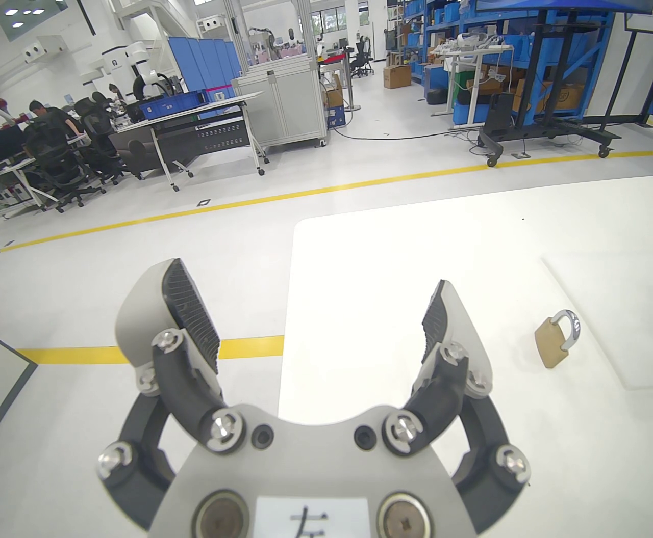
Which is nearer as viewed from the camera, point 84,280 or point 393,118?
point 84,280

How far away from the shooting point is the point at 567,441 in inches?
7.87

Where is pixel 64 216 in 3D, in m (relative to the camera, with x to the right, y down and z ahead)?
(-3.298, -0.690, 2.956)

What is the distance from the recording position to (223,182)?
8.876 ft

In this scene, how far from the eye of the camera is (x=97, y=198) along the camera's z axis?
319.4cm

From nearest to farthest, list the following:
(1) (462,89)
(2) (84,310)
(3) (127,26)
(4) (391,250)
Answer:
1. (4) (391,250)
2. (2) (84,310)
3. (1) (462,89)
4. (3) (127,26)

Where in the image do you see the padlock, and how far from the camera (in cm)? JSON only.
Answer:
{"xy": [557, 340], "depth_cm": 23.3}

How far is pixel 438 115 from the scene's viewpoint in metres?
3.174

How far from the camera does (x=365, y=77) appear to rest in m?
6.164

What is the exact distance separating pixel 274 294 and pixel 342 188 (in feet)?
4.008

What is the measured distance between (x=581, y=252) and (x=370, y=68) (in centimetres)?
797.3

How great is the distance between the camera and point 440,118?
308.3cm

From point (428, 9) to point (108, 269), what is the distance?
6.454 metres

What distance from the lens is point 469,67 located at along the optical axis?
8.845ft

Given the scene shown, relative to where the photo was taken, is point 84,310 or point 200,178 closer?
point 84,310

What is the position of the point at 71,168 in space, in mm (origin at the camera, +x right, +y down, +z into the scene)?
(-3443, -1420, 3162)

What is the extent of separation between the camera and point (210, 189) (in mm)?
2624

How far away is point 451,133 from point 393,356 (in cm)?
318.1
